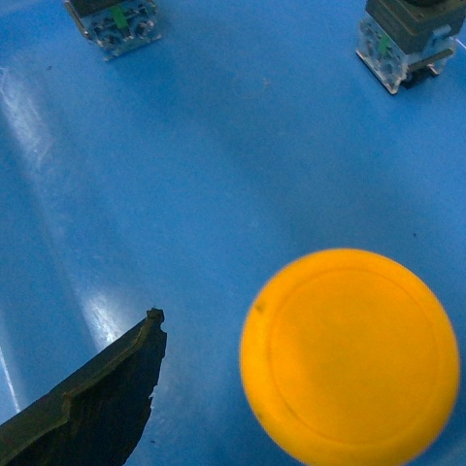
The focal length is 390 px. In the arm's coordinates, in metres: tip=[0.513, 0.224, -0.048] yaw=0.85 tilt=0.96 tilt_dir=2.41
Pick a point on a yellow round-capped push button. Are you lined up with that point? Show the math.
Yellow round-capped push button: at (349, 354)
Spot straight below the gripper: (319, 330)
Offset right in the picture ≈ 0.001 m
Offset up in the picture ≈ -0.012 m
Picture right, in the arm's axes = (cos(yaw), sin(yaw)) = (cos(0.85), sin(0.85)) = (0.660, 0.751)
Picture up, in the arm's axes = (-sin(yaw), cos(yaw)) = (-0.751, 0.660)
Move = offset right × picture right + offset up × picture up = 0.001 × (0.660, 0.751) + (-0.012) × (-0.751, 0.660) = (0.010, -0.007) m
New position = tip + move = (0.513, 0.224) + (0.010, -0.007) = (0.523, 0.217) m
Distance to move = √(0.010² + (-0.007)²) = 0.012 m
Lined up (within 0.02 m)? 0.012 < 0.02, so yes
